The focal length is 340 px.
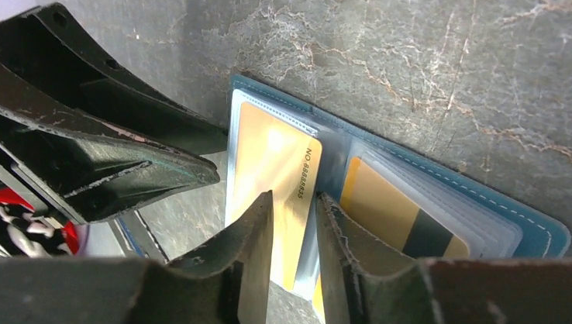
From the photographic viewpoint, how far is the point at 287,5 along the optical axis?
149mm

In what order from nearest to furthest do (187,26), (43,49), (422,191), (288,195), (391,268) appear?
(391,268)
(422,191)
(288,195)
(43,49)
(187,26)

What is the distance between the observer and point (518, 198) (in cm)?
9.6

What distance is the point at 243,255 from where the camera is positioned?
0.079 meters

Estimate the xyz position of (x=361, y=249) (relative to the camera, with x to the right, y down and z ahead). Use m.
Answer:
(0.019, 0.022, 0.081)

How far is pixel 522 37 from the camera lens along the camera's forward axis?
8.7 centimetres

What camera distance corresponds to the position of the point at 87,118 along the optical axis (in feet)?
0.538

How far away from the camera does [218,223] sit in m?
0.249

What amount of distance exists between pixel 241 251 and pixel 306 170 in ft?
0.227

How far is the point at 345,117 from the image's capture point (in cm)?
13.9

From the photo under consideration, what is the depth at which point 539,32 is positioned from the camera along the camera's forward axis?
0.084 metres

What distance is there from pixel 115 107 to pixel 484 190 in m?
0.191

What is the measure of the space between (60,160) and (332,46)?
0.488ft

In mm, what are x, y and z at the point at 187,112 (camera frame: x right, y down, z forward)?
(-57, -29, 197)

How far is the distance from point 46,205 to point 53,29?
0.093 metres

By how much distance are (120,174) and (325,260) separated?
124 millimetres

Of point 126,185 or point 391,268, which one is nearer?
point 391,268

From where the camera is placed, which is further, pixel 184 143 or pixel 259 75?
pixel 184 143

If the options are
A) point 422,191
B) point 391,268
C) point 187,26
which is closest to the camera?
point 391,268

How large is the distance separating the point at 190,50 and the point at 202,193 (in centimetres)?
10.4

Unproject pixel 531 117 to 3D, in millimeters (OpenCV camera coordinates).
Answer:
(68, -12, 89)

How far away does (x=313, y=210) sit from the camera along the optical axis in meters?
0.149

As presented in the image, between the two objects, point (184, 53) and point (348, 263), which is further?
point (184, 53)
